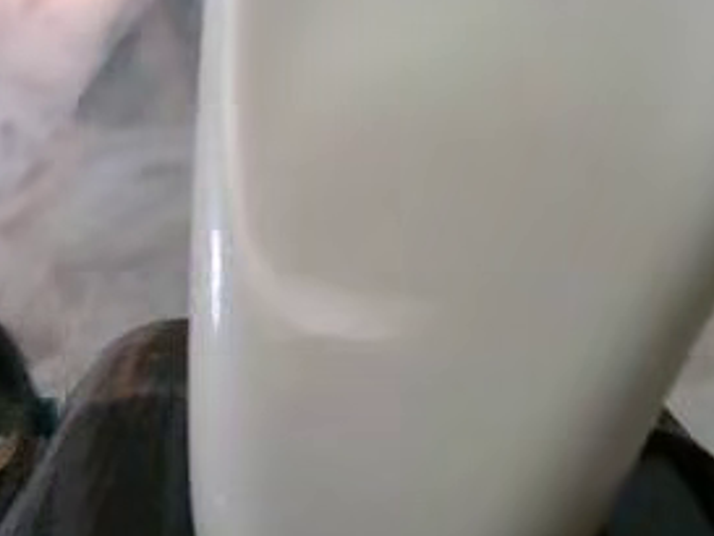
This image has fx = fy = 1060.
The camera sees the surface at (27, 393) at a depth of 0.65 m.
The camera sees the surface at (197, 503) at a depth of 0.06 m.
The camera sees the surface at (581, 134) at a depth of 0.07 m.
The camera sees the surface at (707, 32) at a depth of 0.06 m.
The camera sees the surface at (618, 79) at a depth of 0.07 m.
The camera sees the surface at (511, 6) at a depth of 0.07 m.
